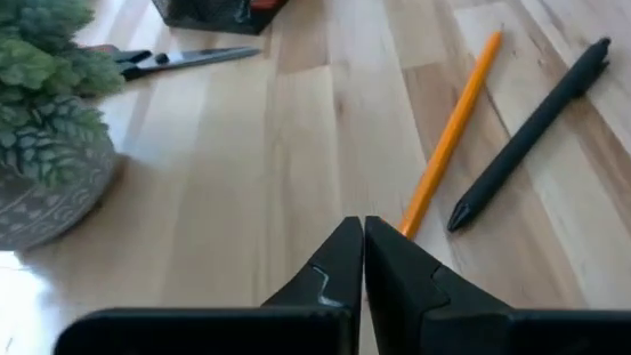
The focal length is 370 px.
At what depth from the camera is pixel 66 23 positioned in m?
0.17

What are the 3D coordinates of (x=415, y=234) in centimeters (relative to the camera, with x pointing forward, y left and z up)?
(16.3, -4.5, -2.5)

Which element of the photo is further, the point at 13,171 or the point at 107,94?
the point at 107,94

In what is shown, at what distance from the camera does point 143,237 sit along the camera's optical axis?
20.2 cm

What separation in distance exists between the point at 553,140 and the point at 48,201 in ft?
0.82

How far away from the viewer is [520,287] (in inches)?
5.46

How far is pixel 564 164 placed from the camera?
163 mm

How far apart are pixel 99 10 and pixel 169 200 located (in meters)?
0.30

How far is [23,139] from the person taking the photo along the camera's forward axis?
162 mm

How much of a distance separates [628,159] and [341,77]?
0.16 meters

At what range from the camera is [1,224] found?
0.18 meters

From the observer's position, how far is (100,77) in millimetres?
195

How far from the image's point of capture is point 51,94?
6.61 inches

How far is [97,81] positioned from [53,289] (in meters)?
0.11

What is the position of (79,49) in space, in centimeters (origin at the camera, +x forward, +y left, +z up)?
(19.0, 11.9, 6.4)

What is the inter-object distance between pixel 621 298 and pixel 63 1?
0.26 m

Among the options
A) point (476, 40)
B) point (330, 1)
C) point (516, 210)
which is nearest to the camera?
point (516, 210)

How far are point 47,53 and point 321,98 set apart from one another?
5.46 inches

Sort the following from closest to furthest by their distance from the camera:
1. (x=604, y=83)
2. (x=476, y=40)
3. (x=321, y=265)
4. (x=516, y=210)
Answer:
(x=321, y=265) → (x=516, y=210) → (x=604, y=83) → (x=476, y=40)

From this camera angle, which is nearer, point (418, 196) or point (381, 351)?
point (381, 351)

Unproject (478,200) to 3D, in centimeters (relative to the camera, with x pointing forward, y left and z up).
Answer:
(15.8, -7.1, -1.0)

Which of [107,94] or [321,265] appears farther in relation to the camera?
[107,94]

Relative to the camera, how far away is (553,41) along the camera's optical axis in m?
0.21
